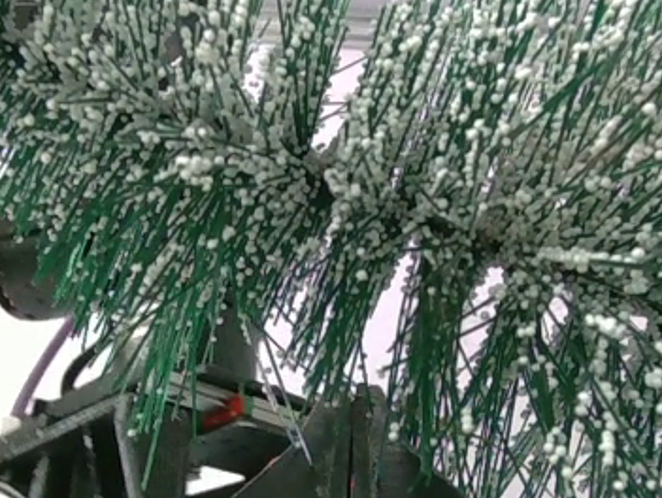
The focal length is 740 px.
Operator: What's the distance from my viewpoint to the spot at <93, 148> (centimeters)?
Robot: About 14.3 cm
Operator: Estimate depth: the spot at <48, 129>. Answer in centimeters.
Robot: About 14.4 cm
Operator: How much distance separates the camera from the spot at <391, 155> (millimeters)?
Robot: About 125 mm
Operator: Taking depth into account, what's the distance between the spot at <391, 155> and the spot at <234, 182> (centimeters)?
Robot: About 3.1 cm
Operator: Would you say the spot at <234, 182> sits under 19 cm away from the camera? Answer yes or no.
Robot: Yes
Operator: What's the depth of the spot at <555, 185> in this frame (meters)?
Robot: About 0.118 m
